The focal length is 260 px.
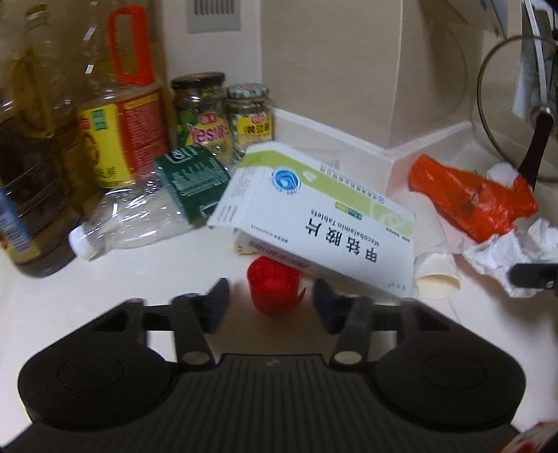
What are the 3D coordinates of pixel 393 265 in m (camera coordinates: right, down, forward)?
(0.079, 0.028, 0.155)

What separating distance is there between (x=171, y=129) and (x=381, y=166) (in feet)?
0.833

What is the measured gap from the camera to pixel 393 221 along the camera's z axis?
16.8cm

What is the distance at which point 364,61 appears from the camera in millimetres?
217

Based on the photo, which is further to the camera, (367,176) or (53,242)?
(367,176)

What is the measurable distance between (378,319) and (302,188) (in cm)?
9.1

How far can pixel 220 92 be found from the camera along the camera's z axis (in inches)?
10.68

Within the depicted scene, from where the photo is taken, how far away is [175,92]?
257 millimetres

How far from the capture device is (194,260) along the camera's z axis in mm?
209

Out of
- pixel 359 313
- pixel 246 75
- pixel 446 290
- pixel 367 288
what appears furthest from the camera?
pixel 246 75

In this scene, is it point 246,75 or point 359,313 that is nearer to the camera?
point 359,313

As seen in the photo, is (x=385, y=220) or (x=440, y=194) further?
(x=440, y=194)

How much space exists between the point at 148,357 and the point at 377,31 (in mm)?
289

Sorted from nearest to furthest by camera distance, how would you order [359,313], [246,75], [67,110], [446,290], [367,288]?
1. [359,313]
2. [367,288]
3. [446,290]
4. [67,110]
5. [246,75]

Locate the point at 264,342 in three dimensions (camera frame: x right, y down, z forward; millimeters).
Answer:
(-5, 78, 153)

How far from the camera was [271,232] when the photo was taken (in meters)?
0.140

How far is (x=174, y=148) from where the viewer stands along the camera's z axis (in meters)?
0.308

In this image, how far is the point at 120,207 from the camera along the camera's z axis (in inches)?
8.46

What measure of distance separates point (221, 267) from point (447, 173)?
24.0cm

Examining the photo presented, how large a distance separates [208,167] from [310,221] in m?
0.137

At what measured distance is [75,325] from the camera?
0.149 m

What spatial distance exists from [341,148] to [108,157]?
0.262m

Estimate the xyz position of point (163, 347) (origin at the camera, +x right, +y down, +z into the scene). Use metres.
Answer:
(-0.070, 0.082, 0.143)
